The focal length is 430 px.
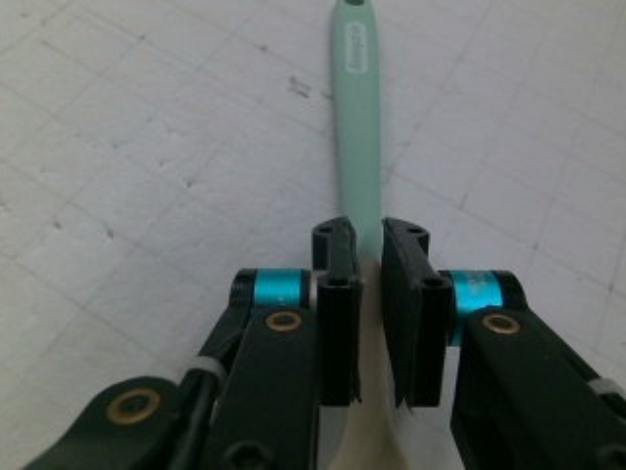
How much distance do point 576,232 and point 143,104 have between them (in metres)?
0.138

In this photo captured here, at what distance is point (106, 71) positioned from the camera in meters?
0.137

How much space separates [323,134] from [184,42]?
59 mm

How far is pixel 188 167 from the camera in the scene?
0.411 ft

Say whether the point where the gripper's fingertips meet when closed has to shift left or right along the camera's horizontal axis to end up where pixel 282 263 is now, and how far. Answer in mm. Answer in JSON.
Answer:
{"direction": "left", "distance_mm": 21}

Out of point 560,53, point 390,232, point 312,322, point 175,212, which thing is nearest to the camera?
point 312,322

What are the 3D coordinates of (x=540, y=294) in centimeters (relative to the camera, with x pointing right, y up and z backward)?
(6.4, -1.7, -11.7)

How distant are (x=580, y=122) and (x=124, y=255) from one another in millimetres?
152

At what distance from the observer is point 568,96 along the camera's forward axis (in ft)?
0.487

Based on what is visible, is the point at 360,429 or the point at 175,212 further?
the point at 175,212

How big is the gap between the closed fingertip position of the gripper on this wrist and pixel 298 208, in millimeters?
24

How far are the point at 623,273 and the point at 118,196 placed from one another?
14.7 centimetres

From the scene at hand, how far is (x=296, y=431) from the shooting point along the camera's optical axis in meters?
0.047

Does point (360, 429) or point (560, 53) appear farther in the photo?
point (560, 53)

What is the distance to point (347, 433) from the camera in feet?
0.280

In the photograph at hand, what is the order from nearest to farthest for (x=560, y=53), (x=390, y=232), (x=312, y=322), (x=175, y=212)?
(x=312, y=322), (x=390, y=232), (x=175, y=212), (x=560, y=53)

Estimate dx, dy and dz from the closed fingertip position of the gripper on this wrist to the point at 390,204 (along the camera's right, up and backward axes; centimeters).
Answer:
(0.9, 1.6, -0.5)

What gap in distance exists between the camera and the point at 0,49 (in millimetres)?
138

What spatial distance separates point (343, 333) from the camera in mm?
73

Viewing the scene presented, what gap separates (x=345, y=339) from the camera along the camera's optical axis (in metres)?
0.073

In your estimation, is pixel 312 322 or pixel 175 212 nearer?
pixel 312 322

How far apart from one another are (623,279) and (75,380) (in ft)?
0.489

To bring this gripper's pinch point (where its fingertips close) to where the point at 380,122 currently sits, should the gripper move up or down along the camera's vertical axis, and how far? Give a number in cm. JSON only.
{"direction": "up", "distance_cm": 4.4}

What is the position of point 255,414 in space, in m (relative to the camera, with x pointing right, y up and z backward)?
(-0.007, -0.021, -0.050)

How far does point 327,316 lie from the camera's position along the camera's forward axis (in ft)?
0.238

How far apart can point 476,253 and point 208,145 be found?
0.085 metres

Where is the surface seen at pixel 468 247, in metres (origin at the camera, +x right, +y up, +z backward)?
(0.045, -0.004, -0.121)
